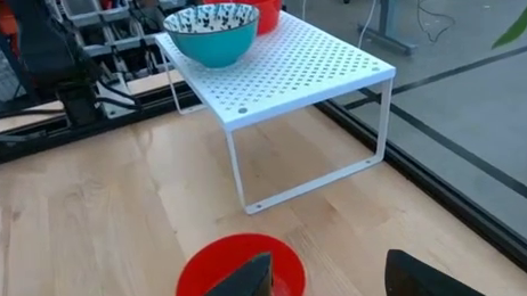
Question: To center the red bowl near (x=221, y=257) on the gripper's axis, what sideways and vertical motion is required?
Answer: Go 8.2 cm left and 13.2 cm down.

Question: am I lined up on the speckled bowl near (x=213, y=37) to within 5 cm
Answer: Nope.

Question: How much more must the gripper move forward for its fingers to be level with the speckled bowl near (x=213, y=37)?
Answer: Roughly 36.5 cm ahead of the tips.

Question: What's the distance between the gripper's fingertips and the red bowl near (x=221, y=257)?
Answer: About 28.8 cm from the red bowl near (x=221, y=257).

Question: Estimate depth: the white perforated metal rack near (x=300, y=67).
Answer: The depth is 45.6 cm.

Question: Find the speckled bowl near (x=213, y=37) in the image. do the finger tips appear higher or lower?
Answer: In the image, the finger tips appear lower than the speckled bowl near (x=213, y=37).

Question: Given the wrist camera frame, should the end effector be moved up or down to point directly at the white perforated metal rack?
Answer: Up, in its own frame.

